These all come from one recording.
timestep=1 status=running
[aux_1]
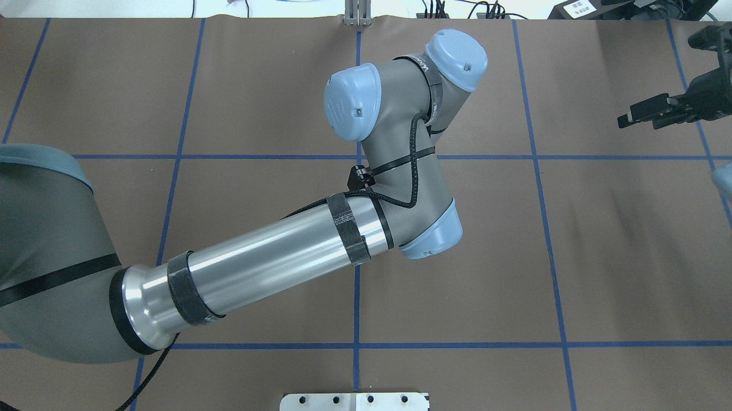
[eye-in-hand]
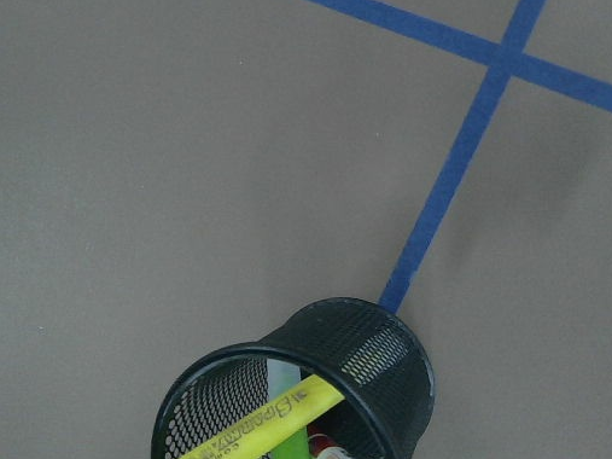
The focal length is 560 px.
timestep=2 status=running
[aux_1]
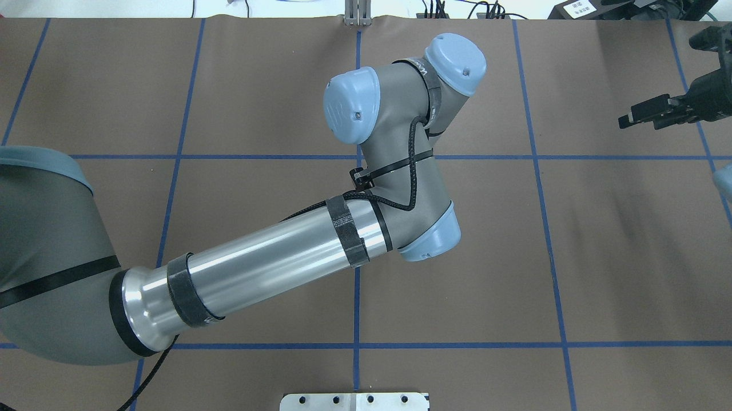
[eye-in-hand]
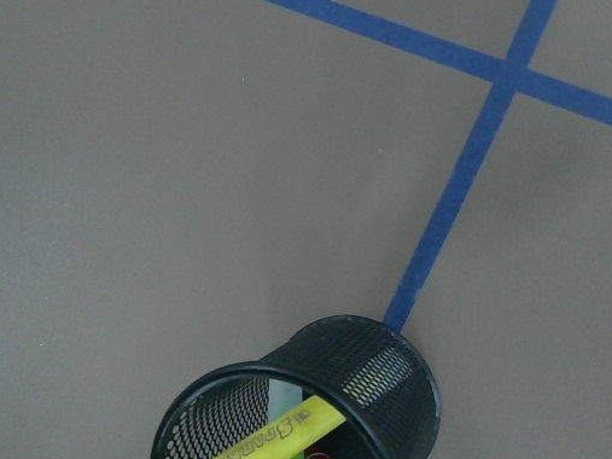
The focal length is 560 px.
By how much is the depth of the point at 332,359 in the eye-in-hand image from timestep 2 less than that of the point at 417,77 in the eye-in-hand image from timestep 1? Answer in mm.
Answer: 40
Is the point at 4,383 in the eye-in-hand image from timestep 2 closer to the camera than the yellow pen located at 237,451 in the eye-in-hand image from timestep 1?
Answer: no
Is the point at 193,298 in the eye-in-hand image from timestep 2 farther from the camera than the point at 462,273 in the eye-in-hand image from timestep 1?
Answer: yes
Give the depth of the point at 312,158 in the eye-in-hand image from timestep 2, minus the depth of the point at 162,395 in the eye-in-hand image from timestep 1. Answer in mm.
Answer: -45
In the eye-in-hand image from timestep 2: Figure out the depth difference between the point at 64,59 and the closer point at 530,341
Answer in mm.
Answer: 80
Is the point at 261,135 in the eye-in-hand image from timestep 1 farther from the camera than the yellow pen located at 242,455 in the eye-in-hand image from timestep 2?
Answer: yes
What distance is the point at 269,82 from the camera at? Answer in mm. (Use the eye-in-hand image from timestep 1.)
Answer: 278
